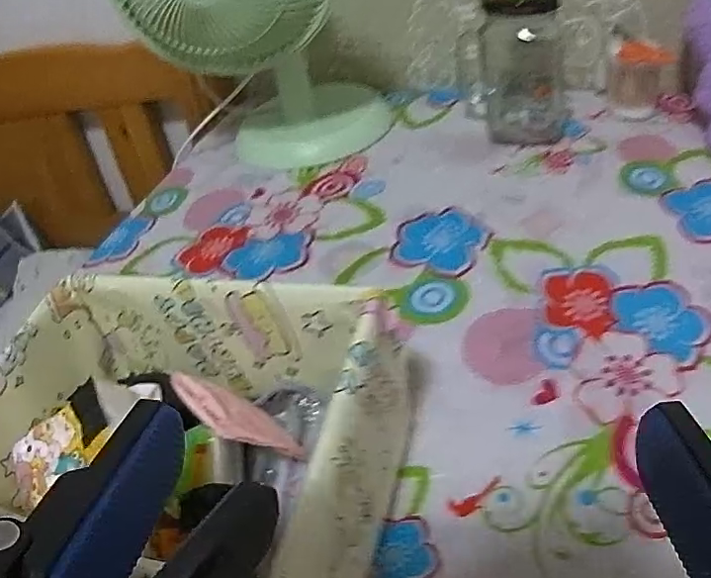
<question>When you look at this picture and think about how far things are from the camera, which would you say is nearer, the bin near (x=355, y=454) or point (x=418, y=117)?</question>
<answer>The bin near (x=355, y=454).</answer>
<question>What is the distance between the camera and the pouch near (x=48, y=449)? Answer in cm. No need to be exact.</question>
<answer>25 centimeters.</answer>
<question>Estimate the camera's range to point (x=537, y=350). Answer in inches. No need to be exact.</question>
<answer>14 inches.</answer>
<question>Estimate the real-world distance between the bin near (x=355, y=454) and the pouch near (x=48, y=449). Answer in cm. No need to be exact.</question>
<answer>14 centimeters.</answer>
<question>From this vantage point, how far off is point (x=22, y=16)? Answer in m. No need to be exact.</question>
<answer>0.77 meters.</answer>
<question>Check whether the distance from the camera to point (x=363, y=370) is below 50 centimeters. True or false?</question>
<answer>True.</answer>
